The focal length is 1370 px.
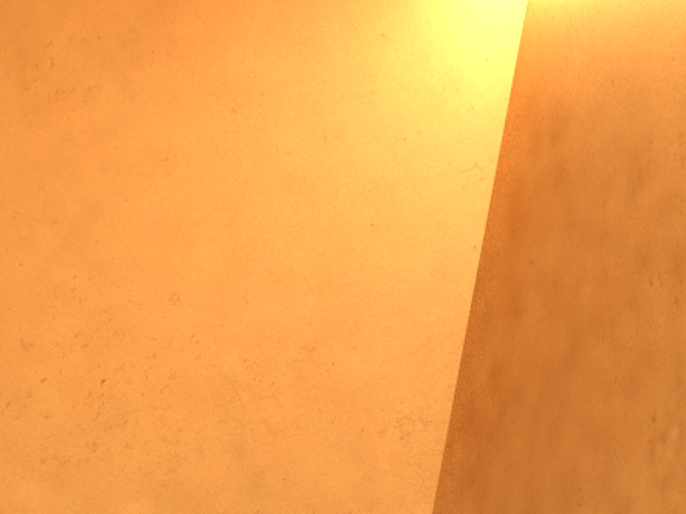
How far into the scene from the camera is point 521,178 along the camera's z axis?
526 cm

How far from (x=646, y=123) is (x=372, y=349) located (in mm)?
1505

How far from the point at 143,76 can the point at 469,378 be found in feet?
5.60

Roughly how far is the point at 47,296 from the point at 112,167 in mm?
540

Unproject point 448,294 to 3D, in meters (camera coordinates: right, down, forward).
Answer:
(0.41, 0.15, 5.49)

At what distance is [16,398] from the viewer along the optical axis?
5042 mm

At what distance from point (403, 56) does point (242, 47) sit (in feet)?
2.08

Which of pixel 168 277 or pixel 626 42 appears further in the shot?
pixel 168 277

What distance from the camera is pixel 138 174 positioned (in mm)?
5113

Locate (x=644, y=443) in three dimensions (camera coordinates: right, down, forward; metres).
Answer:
(0.86, 0.54, 4.11)

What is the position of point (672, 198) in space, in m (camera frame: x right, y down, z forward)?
(0.96, -0.17, 4.20)

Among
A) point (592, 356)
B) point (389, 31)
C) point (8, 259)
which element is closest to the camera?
point (592, 356)

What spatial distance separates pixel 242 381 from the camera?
5280 millimetres

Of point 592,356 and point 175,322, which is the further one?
point 175,322

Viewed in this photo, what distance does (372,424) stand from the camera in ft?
17.8

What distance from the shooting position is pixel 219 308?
5237 mm

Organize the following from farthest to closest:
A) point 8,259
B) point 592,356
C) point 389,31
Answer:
point 389,31 > point 8,259 > point 592,356

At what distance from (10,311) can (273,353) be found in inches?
40.3

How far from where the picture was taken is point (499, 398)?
5115mm

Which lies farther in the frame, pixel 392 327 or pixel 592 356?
pixel 392 327

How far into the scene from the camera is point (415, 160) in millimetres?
5410

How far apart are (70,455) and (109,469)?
158mm

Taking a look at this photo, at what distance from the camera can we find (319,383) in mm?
5368
